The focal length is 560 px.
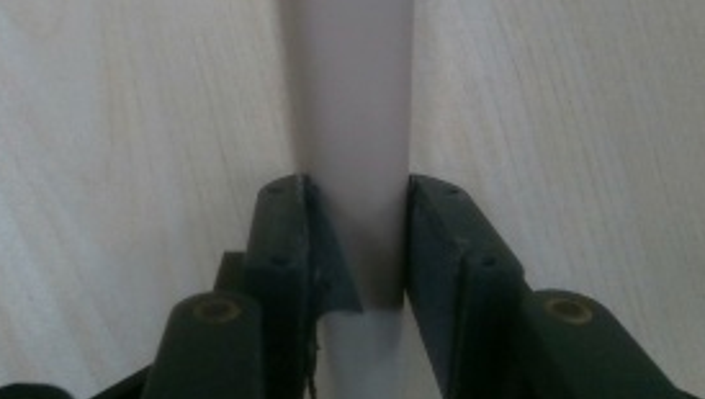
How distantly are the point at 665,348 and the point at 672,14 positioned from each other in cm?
6.9

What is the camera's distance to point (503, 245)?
0.078 meters

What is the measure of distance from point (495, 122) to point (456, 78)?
0.012 metres

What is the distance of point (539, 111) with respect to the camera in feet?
0.379

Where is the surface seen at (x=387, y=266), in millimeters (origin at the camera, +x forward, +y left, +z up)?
(92, -5, -11)

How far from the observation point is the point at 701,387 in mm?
125

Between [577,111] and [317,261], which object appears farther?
[577,111]

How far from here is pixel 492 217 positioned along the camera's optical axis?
0.117 m

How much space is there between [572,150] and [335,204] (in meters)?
0.055

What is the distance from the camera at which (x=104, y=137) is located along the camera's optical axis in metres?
0.107

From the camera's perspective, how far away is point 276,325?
0.240 ft

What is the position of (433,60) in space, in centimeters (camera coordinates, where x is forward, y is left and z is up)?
(11.2, -1.6, 2.8)

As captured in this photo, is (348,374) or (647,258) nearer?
(348,374)

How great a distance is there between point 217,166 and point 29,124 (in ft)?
0.125

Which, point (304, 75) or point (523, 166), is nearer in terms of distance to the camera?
point (304, 75)

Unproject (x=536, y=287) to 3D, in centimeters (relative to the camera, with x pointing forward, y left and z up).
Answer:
(11.9, -3.8, -1.8)

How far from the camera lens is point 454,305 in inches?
2.93

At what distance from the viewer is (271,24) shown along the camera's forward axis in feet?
0.355

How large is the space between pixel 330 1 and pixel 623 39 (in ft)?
0.215

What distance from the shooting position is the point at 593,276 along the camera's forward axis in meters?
0.120
